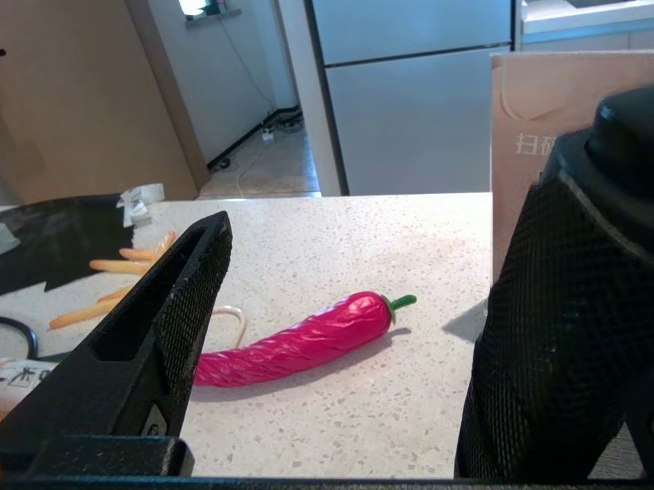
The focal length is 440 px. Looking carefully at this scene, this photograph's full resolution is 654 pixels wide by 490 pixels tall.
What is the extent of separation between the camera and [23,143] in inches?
73.47

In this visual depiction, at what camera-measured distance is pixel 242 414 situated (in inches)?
10.29

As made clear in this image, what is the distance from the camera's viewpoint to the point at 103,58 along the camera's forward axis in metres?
2.201

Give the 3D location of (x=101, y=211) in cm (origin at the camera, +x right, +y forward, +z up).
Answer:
(-28.2, 57.5, 4.2)

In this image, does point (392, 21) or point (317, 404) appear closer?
point (317, 404)

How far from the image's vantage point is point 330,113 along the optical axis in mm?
1714

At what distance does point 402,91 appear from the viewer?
5.121 feet

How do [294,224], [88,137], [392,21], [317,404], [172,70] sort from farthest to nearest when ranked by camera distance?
[172,70], [88,137], [392,21], [294,224], [317,404]

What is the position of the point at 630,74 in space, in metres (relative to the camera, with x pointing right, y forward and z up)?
(0.134, 0.184, 0.075)

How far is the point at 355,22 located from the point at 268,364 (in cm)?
148.0

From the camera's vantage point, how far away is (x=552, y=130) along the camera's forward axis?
0.217 meters

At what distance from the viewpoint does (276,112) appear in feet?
13.153

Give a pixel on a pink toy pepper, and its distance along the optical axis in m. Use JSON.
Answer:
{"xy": [304, 337], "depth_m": 0.268}

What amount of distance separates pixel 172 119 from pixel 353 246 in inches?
101.06

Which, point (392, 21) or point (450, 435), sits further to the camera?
point (392, 21)

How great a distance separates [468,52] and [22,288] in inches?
55.29

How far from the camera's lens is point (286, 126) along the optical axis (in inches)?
143.87

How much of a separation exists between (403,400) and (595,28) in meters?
1.490
